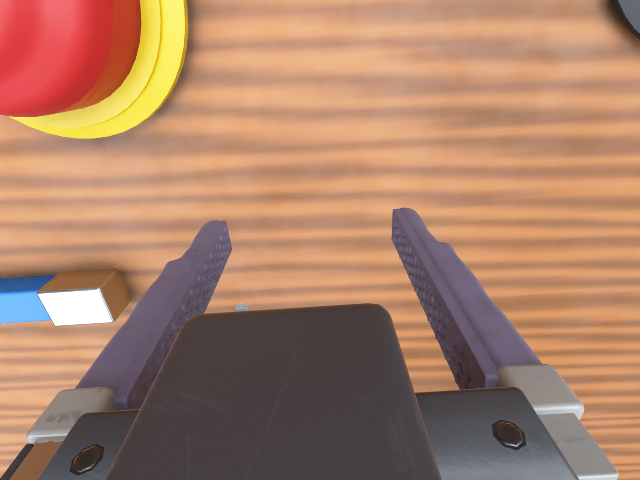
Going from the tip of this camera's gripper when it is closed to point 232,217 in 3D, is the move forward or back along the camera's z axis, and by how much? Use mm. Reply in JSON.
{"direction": "forward", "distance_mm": 41}

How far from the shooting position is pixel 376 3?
16.0cm

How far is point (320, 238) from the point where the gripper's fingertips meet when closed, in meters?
0.049

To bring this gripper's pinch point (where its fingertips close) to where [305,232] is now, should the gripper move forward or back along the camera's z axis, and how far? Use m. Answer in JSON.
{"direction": "forward", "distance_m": 0.047}

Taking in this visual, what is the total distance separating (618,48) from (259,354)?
23.2 centimetres

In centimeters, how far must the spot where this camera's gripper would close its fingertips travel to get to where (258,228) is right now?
5.6

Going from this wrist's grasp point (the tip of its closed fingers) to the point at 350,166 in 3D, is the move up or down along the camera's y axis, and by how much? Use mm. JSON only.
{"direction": "up", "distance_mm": 38}

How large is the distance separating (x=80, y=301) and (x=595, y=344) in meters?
0.372

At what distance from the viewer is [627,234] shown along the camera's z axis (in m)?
0.220

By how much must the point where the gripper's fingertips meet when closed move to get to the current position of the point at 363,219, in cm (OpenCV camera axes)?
(3.2, -0.8, 4.3)

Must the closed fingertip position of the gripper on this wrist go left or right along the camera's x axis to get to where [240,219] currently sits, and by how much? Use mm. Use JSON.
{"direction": "left", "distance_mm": 45}

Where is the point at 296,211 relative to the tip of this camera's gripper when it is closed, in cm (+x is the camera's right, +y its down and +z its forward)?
(-1.0, -1.2, 4.0)

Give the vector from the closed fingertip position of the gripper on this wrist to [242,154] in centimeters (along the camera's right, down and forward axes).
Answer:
(-3.9, -4.3, 2.3)

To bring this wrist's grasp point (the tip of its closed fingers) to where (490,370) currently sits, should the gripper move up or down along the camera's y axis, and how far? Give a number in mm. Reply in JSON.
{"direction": "down", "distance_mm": 35}

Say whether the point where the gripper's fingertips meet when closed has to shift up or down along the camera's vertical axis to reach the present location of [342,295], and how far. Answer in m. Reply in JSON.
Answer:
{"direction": "down", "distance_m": 0.045}

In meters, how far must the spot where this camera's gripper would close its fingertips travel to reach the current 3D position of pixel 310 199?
0.041

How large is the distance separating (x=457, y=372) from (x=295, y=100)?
0.489 feet

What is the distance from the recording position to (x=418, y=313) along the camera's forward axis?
248 mm

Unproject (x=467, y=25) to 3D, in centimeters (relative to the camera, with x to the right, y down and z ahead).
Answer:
(7.2, -10.5, 16.5)

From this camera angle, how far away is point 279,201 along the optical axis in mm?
205
